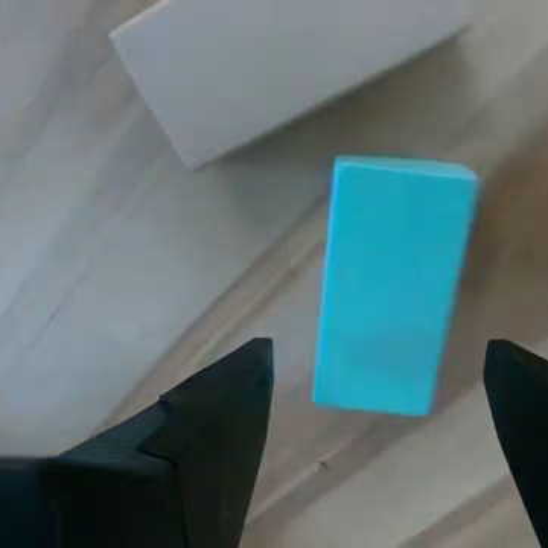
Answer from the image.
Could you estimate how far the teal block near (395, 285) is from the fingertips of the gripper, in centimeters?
2.2 cm.
